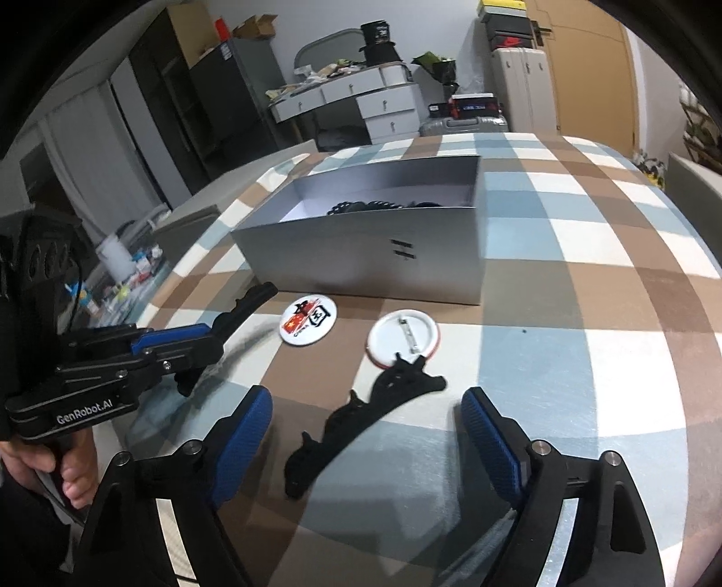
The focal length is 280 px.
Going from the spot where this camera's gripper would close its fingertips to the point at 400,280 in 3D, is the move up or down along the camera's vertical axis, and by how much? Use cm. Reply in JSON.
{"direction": "up", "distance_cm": 5.7}

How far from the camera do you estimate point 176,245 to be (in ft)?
1.930

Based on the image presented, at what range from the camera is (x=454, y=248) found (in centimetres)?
13.6

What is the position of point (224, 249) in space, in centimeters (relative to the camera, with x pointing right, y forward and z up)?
(-20.8, 35.6, 9.4)

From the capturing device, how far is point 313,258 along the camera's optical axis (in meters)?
0.183

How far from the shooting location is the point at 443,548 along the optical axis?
0.254 feet

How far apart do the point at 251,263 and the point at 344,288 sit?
0.087m

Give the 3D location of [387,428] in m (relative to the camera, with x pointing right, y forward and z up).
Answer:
(0.009, 0.123, -0.054)

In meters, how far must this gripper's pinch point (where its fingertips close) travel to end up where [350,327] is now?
0.056

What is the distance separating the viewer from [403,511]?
94 mm

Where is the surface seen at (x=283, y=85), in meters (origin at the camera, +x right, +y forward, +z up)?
(-0.680, 1.603, 1.838)

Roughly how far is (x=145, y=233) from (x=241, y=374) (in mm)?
1695

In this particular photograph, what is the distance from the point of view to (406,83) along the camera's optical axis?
4.017 feet

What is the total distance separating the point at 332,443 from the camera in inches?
4.53

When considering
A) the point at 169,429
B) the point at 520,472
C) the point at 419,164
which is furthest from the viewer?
the point at 419,164

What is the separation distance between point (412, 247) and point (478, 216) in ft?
0.130

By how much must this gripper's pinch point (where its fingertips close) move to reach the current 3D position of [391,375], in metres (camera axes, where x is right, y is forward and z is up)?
(0.010, 0.003, 0.007)

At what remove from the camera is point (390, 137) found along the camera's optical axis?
1478 mm

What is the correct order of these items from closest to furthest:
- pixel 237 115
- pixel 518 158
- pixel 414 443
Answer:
pixel 414 443 → pixel 518 158 → pixel 237 115

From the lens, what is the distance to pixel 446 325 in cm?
15.6

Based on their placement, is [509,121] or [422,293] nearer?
[422,293]

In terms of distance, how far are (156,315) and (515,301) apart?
39.5cm

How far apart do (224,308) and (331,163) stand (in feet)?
1.354

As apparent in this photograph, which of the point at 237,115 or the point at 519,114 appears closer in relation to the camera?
the point at 519,114

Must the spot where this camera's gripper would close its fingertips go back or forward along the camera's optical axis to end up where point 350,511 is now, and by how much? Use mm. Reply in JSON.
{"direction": "back", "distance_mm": 30}

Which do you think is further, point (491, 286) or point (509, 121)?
point (509, 121)

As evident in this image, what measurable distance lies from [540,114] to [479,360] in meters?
1.673
